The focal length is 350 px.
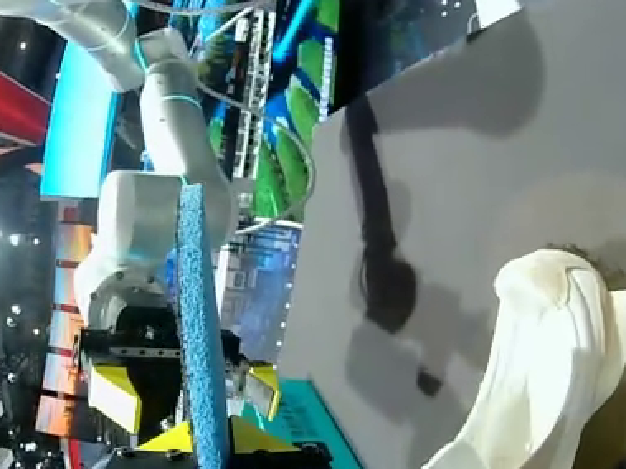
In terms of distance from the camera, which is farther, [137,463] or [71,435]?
[71,435]

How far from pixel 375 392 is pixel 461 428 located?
0.620ft

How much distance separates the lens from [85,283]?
1.039ft

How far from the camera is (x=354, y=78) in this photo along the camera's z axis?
2.55 metres

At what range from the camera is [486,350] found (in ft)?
1.01

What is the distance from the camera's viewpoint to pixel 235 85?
2.29 meters

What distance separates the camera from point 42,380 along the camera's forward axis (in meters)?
5.00

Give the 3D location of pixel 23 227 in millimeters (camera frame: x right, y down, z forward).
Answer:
(-5009, -343, 4648)

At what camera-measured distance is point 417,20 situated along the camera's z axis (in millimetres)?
1744

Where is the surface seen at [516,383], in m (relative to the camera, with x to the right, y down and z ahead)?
(0.150, 0.094, 0.201)

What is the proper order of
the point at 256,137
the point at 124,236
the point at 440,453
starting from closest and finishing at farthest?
the point at 440,453, the point at 124,236, the point at 256,137

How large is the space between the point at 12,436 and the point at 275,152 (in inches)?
277.48

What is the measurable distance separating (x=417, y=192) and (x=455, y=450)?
14.43 inches

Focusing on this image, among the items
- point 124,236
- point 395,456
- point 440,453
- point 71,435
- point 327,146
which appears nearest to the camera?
point 440,453

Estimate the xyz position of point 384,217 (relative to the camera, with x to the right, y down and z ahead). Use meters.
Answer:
(0.115, -0.030, 0.556)

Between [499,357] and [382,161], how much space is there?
429mm

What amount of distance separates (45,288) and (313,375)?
267.56 inches

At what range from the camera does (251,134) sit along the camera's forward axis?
2.35 meters

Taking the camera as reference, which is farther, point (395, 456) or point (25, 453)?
point (25, 453)

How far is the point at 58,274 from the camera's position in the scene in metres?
5.15

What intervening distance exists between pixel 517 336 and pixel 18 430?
781.9 cm

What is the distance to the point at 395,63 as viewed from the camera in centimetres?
197.3

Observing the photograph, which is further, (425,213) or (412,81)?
(412,81)
